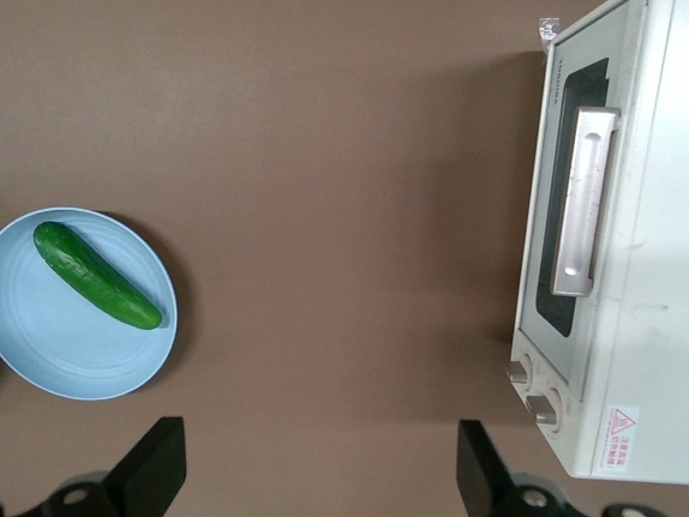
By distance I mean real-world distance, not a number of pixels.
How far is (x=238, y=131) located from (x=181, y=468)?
1.369ft

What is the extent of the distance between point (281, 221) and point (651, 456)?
0.400 m

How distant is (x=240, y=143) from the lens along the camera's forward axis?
503 mm

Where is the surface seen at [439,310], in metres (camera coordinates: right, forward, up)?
(0.110, 0.532, -0.060)

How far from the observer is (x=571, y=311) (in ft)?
1.195

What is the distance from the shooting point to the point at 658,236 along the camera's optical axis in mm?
300

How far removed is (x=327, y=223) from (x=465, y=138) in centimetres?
17.6

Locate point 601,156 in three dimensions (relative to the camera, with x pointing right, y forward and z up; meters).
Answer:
(0.176, 0.308, 0.070)

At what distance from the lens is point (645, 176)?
293 mm

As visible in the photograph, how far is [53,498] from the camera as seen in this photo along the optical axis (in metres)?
0.096

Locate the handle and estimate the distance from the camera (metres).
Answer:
(583, 199), 0.314 metres

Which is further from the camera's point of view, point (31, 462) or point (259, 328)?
point (31, 462)

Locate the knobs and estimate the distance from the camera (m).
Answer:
[541, 407], 0.387 m

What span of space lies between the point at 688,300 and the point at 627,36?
18.5 centimetres

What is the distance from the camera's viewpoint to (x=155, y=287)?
52.9cm

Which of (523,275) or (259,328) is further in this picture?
(259,328)

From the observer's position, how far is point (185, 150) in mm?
507

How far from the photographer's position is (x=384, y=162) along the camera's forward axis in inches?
19.75

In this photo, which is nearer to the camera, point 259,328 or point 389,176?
point 389,176
